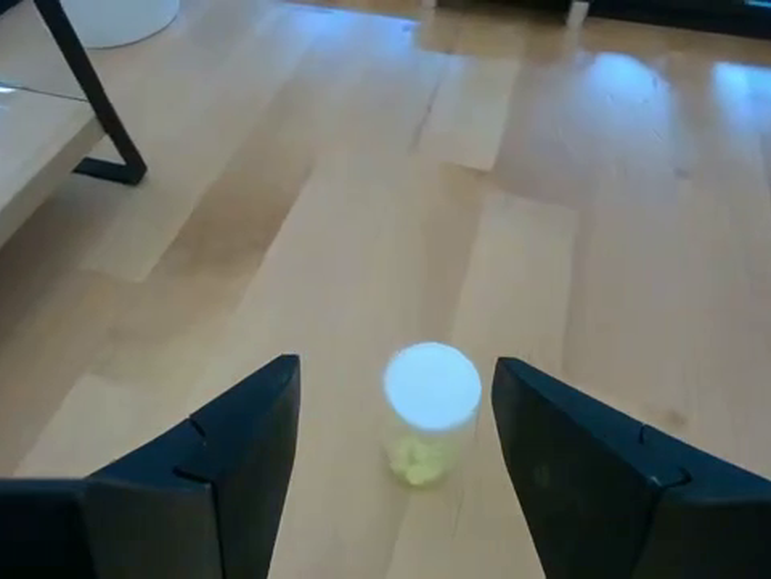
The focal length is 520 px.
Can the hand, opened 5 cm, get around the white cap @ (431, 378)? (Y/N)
Y
